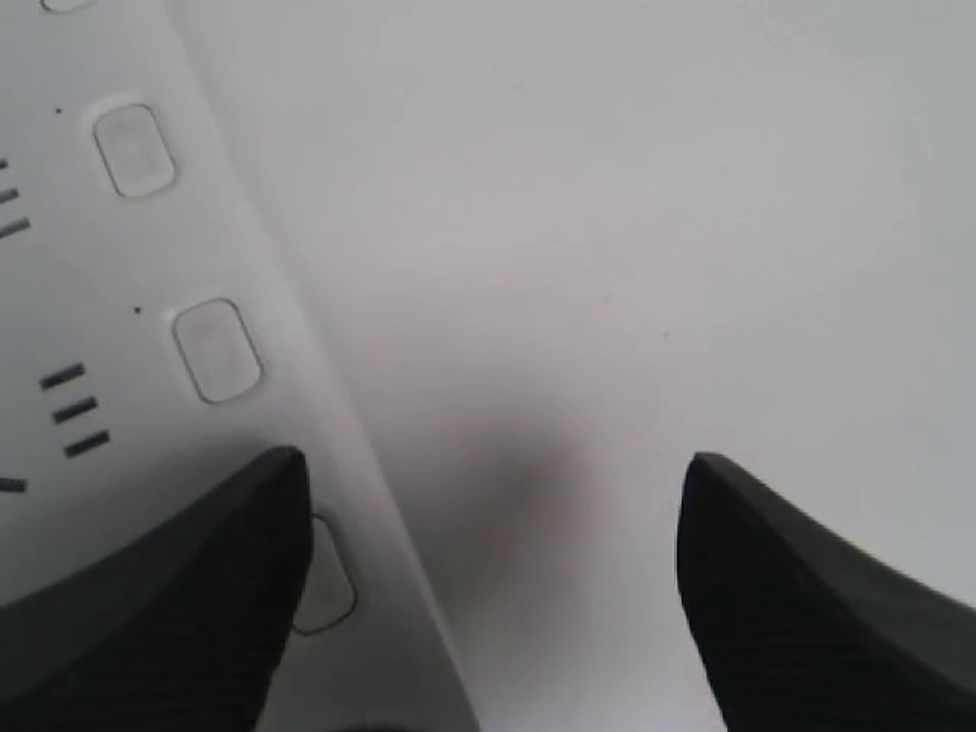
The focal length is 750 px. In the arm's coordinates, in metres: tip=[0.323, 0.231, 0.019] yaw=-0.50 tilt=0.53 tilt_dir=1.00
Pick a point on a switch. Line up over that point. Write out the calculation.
Switch: at (211, 336)
Going straight down, the gripper lands at: (483, 526)
Offset right in the image ≈ -0.050 m
Offset up in the image ≈ 0.034 m
Image right, in the arm's axes = (cos(yaw), sin(yaw)) = (cos(-0.50), sin(-0.50)) = (0.878, -0.479)
Image up, in the arm's axes = (-sin(yaw), cos(yaw)) = (0.479, 0.878)
Move = offset right · image right + offset up · image up = -0.050 · (0.878, -0.479) + 0.034 · (0.479, 0.878) = (-0.028, 0.054) m
Goal = tip + move = (0.323, 0.231) + (-0.028, 0.054) = (0.295, 0.285) m
Distance to move = √((-0.028)² + 0.054²) = 0.061 m
Lined up to begin with (within 0.02 m)? 0.061 ≥ 0.02, so no
